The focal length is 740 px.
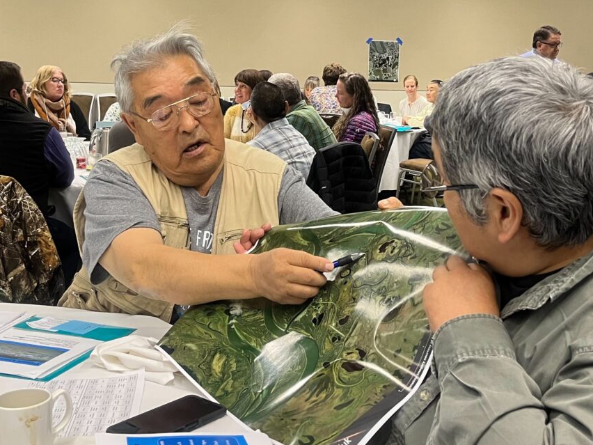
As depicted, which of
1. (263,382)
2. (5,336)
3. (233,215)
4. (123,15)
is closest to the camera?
(263,382)

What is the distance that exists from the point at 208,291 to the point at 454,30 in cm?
995

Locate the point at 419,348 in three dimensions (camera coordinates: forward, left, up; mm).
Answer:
(1018, -167, -169)

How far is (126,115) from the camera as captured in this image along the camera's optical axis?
69.8 inches

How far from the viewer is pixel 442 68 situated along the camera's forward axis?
10.7 metres

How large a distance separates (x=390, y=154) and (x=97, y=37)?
5403 millimetres

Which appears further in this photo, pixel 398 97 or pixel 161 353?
pixel 398 97

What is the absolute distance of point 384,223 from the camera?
1.24 metres

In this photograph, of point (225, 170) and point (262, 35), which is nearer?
point (225, 170)

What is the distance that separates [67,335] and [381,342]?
75 cm

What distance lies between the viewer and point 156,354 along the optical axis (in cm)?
137

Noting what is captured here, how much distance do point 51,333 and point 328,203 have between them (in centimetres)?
185

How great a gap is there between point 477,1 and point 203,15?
397 centimetres

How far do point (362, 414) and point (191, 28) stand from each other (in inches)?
47.1

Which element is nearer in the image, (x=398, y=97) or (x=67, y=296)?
(x=67, y=296)

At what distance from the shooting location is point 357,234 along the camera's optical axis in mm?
1252

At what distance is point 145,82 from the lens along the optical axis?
1.72 m

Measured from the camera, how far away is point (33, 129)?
11.9 ft

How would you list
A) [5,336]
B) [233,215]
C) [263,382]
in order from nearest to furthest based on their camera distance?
1. [263,382]
2. [5,336]
3. [233,215]

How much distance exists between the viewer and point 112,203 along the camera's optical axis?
169 centimetres

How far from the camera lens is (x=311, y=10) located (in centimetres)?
1038

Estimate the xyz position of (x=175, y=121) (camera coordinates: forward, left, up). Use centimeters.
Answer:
(172, 28, 23)

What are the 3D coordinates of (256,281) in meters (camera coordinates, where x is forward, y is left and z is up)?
(1.31, 0.07, -0.10)
